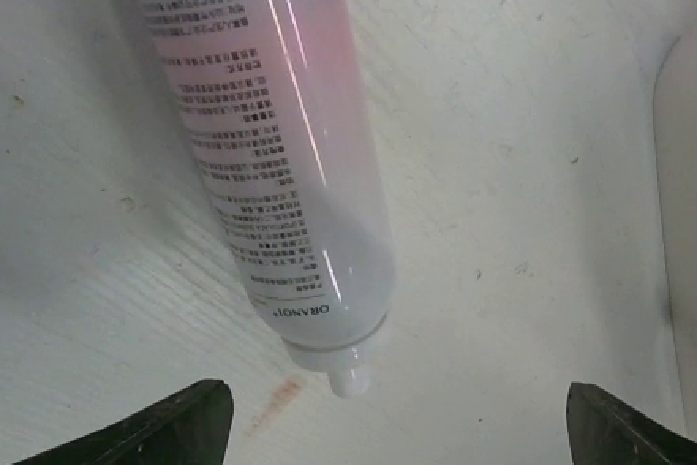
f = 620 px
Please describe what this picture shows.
A pink and white cylindrical container with dark printed text and a narrow white tip lies on a scuffed, pale surface, with two dark gripper fingers visible at the lower edge of the view.
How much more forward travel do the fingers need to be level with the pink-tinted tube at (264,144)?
About 3.7 cm
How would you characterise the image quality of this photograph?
The image is somewhat soft and dim, with muted colours and much of the small print difficult to read.
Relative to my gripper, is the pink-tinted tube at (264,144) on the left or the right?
Left
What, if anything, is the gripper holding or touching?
The gripper is open and does not appear to be holding anything.
